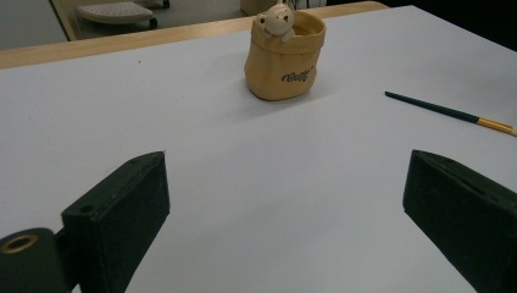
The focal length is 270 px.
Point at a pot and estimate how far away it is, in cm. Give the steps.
Pixel: (283, 56)
Edge pixels: (250, 45), (317, 58)
Apparent size = sqrt((317 - 250)^2 + (58 - 45)^2) = 68 px
True size ≈ 7.3 cm
Distance = focal length * true size / apparent size = 270 * 7.3 / 68 = 29.0 cm
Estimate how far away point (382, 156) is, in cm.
26.2
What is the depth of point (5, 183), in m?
0.209
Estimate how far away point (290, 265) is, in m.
0.183
